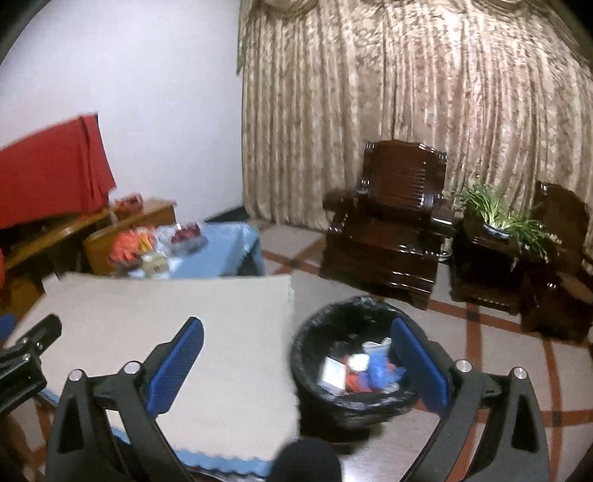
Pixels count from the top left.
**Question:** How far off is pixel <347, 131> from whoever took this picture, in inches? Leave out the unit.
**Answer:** 80

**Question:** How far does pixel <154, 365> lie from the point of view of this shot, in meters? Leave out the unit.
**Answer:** 0.07

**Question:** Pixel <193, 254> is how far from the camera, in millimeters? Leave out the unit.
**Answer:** 1015

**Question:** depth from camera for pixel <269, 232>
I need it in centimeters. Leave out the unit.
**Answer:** 254

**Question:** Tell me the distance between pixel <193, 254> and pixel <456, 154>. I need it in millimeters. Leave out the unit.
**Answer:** 2065

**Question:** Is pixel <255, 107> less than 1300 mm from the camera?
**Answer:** No.

